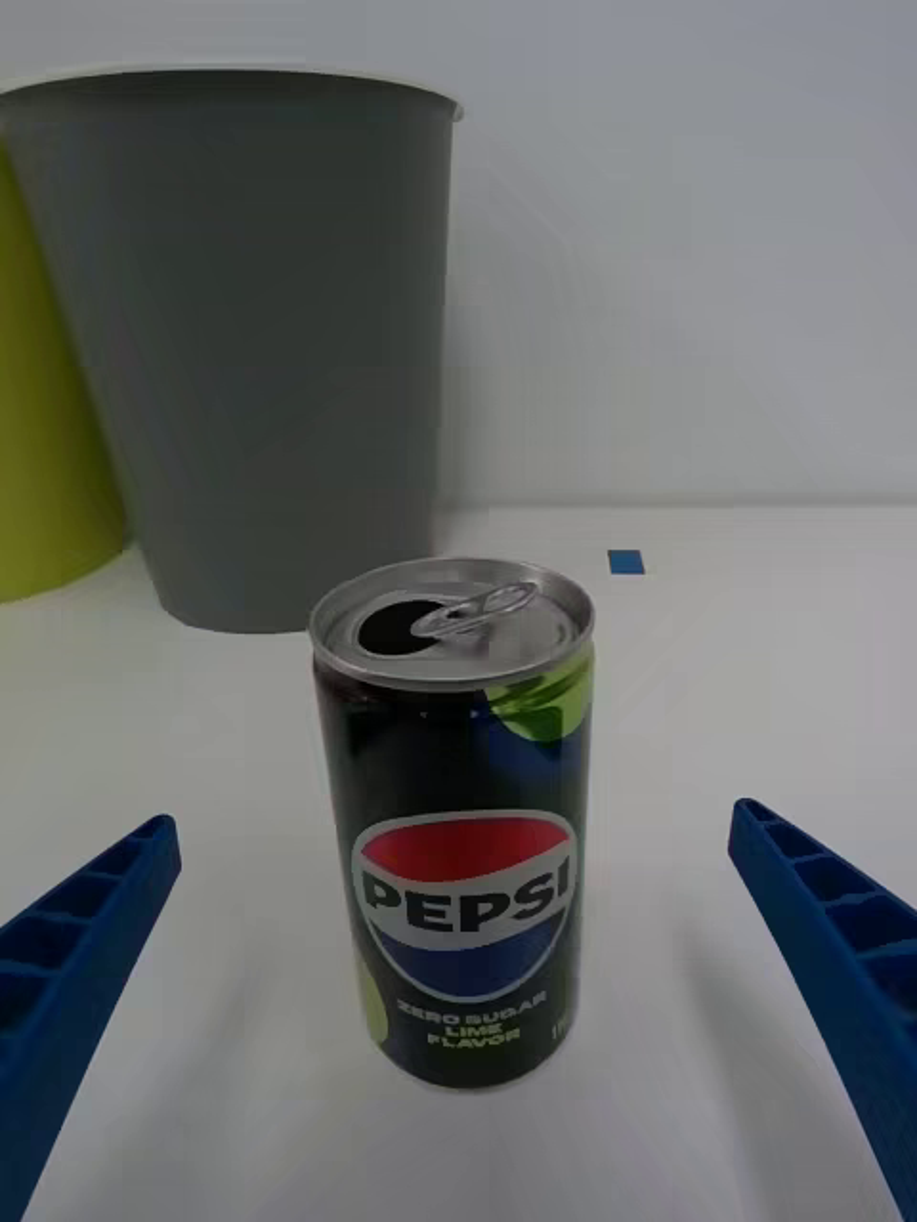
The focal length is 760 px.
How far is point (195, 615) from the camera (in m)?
0.369
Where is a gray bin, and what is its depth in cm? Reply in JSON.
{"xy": [256, 319], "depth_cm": 29.6}
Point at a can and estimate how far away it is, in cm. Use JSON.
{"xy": [457, 736], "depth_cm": 11.8}
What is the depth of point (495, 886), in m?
0.134
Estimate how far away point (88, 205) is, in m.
0.276
